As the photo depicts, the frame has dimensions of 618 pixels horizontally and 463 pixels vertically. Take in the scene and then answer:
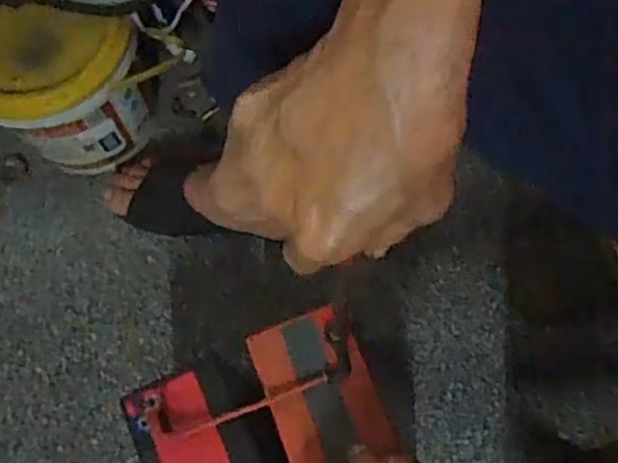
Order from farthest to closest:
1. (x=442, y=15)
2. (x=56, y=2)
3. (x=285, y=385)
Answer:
(x=56, y=2), (x=285, y=385), (x=442, y=15)

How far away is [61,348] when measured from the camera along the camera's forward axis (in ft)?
2.099

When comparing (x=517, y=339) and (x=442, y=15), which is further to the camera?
(x=517, y=339)

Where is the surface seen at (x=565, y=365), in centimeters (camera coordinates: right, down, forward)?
(24.3, 12.7, 61.3)

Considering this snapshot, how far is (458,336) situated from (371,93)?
0.450 metres

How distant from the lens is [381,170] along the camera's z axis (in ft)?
0.753

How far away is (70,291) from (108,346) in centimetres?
7.4

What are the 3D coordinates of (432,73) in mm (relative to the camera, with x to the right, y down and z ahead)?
(41, -53, 215)

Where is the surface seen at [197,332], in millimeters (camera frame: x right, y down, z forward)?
(-108, 99, 633)

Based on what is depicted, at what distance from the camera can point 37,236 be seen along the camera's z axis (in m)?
0.684

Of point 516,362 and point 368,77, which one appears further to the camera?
point 516,362

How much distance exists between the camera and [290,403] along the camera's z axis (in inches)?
17.45

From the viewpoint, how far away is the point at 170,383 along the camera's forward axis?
17.82 inches

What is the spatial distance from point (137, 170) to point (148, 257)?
9.1 cm

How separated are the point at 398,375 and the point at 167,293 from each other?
0.797 ft

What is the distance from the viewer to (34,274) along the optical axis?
67.0 centimetres

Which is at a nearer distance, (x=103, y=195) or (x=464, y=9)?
(x=464, y=9)

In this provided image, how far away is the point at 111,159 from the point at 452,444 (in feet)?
1.459

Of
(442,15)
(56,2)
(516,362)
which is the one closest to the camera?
(442,15)

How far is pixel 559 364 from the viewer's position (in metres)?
0.614

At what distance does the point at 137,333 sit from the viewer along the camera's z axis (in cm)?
64.1

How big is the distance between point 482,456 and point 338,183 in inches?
17.62

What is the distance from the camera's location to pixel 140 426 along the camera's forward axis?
44.9 centimetres
